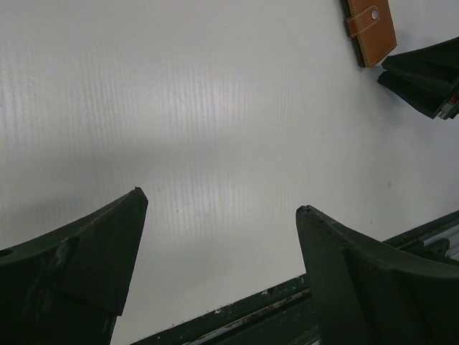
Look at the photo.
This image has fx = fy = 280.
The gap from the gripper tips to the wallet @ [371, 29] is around 31.4 cm.
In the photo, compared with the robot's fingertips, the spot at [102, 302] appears lower.
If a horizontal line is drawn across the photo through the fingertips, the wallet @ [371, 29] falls above it.
